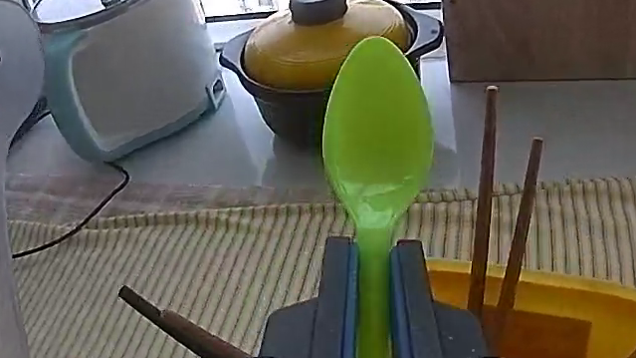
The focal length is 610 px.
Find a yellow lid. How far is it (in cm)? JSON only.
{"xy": [298, 50], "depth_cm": 50.3}
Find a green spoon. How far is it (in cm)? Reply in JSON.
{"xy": [375, 126], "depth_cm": 13.6}
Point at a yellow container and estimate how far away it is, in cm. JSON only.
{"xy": [568, 329], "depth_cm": 22.6}
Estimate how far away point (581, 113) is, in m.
0.519
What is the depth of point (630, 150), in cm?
46.7
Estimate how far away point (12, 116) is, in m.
0.198
